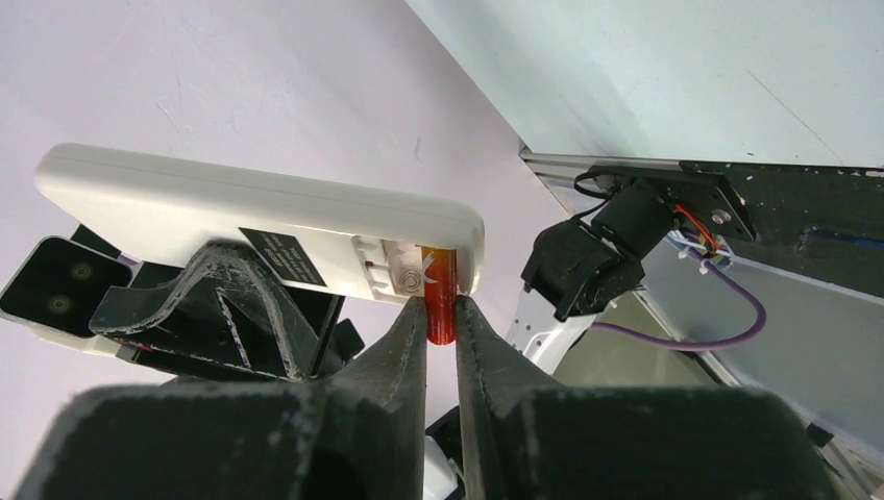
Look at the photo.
(1) How much do the fingers need to go left or right to get in line with the tiny orange-red round battery located at (440,259)?
Solution: left by 0.1 cm
(2) How much do the fingers need to go left or right to get in line with the small black label located at (277,247)?
Solution: left by 5.0 cm
(3) find the forward offset of the small black label located at (277,247) from the fingertips along the approach axis
Solution: 0.5 cm
